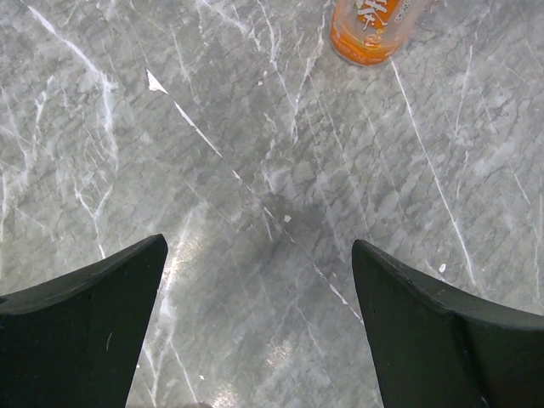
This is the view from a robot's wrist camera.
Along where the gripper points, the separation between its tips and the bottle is 0.185 m.
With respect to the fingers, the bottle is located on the right.
